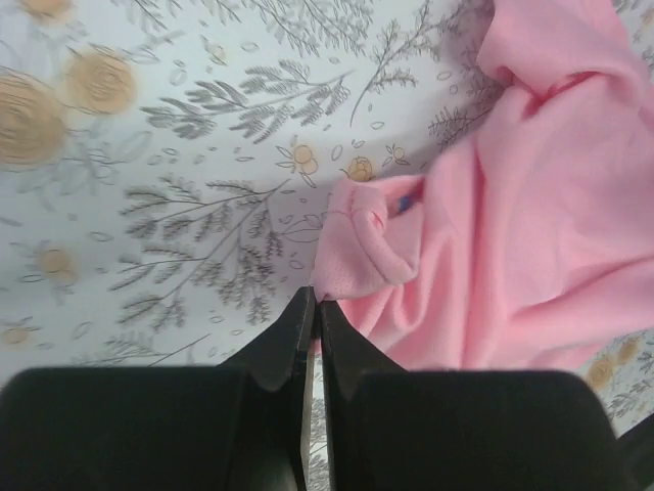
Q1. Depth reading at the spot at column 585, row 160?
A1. 242 millimetres

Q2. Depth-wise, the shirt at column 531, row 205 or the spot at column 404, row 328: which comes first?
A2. The spot at column 404, row 328

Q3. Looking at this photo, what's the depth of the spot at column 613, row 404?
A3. 426 millimetres

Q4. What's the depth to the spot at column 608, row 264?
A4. 273 millimetres

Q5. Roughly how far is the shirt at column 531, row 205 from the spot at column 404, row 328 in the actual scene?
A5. 114 millimetres

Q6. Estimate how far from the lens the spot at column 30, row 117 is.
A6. 177 millimetres

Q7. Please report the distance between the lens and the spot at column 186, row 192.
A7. 209 millimetres

